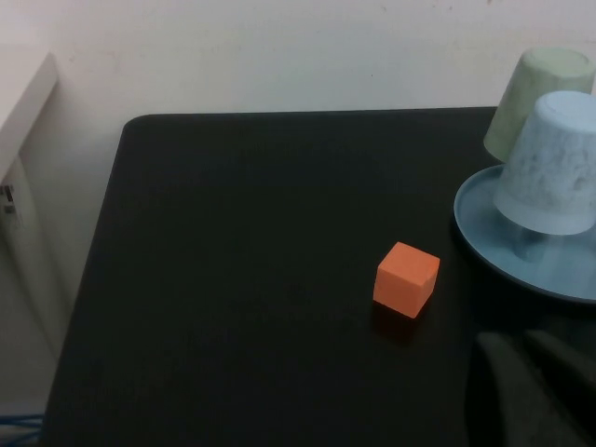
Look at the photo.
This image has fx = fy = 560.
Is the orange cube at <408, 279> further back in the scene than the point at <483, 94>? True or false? False
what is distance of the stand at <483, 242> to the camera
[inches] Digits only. 19.8
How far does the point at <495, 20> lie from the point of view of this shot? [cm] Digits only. 65.3
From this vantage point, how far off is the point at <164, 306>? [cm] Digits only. 44.2
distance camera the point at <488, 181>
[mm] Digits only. 574
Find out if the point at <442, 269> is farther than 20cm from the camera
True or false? True
